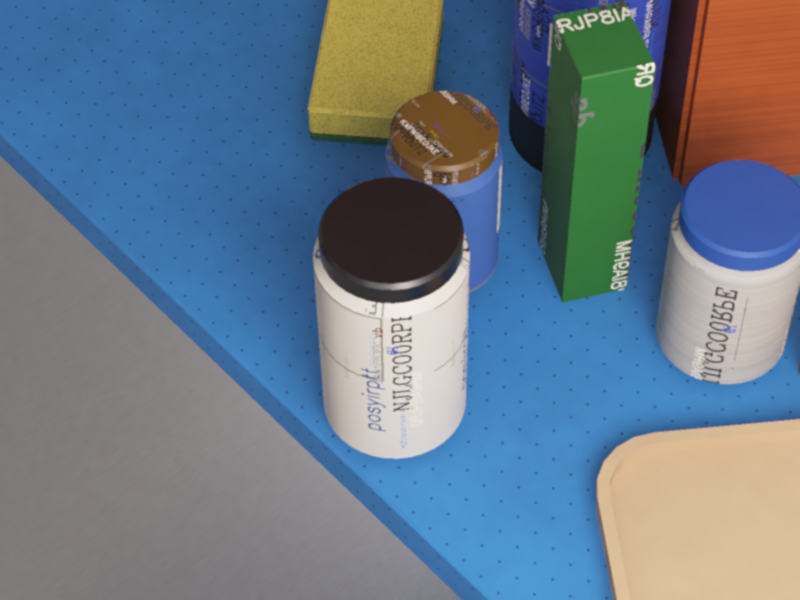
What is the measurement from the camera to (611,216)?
3.514 feet

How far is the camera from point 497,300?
112.5 cm

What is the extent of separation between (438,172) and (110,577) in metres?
1.137

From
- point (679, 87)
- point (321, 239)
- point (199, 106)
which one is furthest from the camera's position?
point (199, 106)

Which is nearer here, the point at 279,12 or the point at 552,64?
the point at 552,64

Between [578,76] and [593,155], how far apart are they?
0.189ft

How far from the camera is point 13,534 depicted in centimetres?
210.0

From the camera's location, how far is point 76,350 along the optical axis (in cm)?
224.7

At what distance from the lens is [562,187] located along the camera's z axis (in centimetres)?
106.4

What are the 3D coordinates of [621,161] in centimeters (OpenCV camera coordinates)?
(11.6, -7.3, 103.6)

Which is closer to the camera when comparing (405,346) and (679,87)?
(405,346)

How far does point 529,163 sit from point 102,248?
0.261 m

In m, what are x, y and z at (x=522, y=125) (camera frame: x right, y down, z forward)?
(0.073, -0.103, 1.169)

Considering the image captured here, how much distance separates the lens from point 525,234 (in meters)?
1.154

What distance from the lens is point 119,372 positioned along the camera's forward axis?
87.68 inches

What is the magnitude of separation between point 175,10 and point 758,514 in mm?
506

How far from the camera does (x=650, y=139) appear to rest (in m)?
1.189
